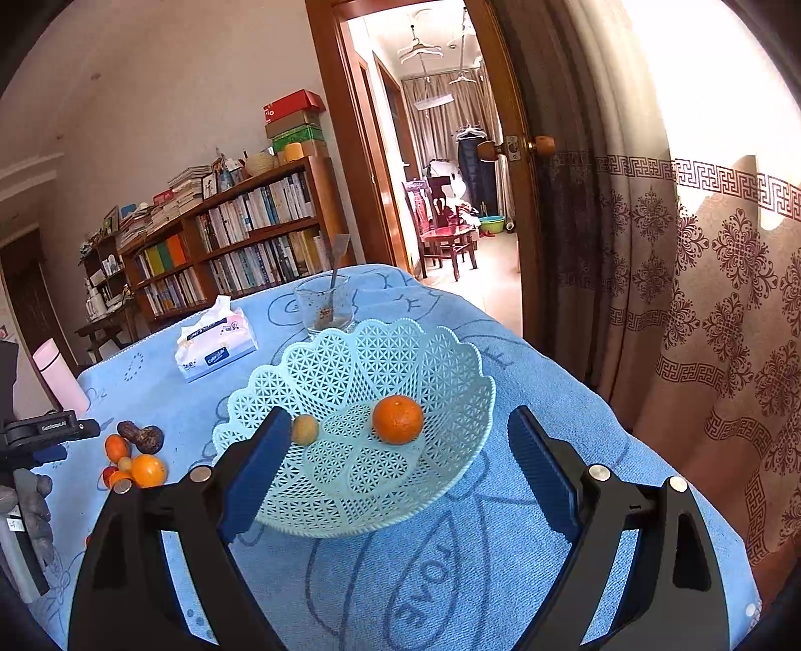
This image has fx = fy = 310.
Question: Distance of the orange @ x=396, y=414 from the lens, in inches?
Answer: 9 in.

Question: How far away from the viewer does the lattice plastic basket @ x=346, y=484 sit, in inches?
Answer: 8 in.

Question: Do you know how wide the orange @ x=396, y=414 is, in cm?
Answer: 4 cm.

